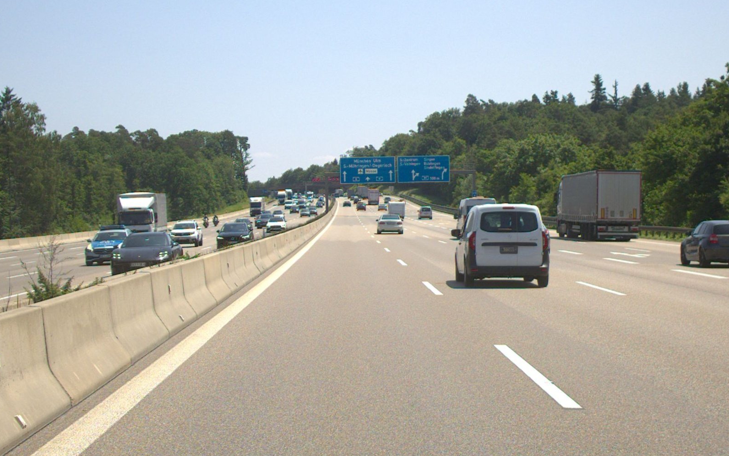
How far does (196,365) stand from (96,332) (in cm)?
197

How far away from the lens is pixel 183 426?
11347mm

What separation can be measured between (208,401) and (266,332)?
750 cm

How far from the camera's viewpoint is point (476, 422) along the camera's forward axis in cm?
1176

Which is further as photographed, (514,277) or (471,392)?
(514,277)

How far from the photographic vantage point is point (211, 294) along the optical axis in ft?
80.4

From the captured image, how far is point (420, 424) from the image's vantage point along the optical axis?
11547mm

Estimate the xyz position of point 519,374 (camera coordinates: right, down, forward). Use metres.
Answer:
(1.50, 1.41, 15.21)

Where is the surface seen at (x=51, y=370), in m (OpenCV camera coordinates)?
(-2.38, 1.07, 11.92)

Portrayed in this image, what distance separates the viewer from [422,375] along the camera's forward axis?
1506cm

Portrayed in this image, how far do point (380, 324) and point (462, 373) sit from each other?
21.7 feet

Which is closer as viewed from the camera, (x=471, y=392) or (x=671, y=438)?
(x=671, y=438)

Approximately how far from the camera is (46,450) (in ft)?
33.3

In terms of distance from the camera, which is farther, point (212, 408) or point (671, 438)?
point (212, 408)

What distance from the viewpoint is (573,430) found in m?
11.3

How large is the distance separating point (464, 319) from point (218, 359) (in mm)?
7132

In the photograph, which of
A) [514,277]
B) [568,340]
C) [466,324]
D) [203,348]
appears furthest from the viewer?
[514,277]

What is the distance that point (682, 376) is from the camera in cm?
1502

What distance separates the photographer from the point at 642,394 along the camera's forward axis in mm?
13539

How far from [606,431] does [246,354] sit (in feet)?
21.9

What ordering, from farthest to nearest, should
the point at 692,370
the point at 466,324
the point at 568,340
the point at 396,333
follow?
the point at 466,324 → the point at 396,333 → the point at 568,340 → the point at 692,370

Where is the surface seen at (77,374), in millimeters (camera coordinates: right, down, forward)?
(-2323, 1175, 12698)

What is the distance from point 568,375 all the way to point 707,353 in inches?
116
